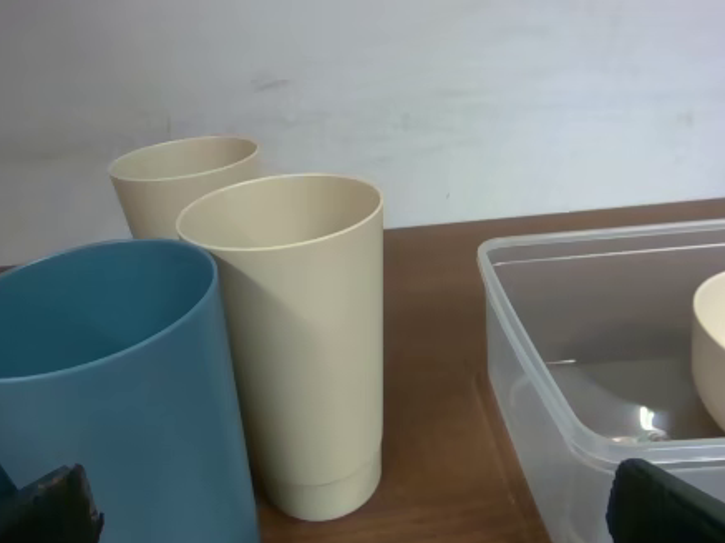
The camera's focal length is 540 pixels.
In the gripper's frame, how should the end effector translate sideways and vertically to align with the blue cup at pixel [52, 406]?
left: 9.1 cm, down: 2.7 cm
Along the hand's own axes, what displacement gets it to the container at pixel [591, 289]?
right: 15.6 cm, down: 8.1 cm, forward: 25.8 cm
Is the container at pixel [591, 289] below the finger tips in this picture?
no
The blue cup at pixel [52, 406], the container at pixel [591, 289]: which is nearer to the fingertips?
the blue cup
